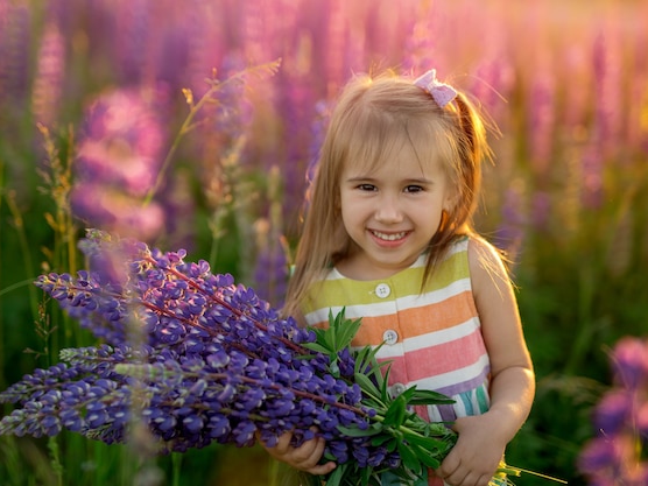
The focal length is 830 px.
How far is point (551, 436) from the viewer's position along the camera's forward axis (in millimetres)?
3175

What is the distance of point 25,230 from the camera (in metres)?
3.79

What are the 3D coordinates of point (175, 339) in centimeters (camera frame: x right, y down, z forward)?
(-33, 22, 184)

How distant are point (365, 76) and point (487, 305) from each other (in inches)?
30.7

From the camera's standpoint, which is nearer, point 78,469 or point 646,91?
point 78,469

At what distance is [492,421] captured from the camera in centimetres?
202

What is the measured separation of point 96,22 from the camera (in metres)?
5.91

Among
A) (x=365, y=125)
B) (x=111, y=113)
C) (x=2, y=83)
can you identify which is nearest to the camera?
(x=365, y=125)

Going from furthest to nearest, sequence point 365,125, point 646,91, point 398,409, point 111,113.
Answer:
point 646,91
point 111,113
point 365,125
point 398,409

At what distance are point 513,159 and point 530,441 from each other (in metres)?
2.19

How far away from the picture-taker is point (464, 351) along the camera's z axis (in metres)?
2.19

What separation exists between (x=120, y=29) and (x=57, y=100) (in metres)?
1.37

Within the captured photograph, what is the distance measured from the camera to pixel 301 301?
7.59ft

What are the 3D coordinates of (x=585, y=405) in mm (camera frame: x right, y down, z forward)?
(1092, 676, 3448)

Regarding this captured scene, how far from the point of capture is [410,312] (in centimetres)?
221

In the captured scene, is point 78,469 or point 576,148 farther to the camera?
point 576,148

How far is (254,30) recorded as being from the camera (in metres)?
4.41

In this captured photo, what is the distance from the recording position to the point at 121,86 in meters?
4.89

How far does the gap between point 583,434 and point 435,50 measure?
1.77m

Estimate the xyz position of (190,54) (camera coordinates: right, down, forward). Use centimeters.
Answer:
(-78, -110, 484)

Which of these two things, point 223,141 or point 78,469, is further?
point 223,141

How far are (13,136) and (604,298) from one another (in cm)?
301

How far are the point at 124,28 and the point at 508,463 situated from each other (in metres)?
3.71
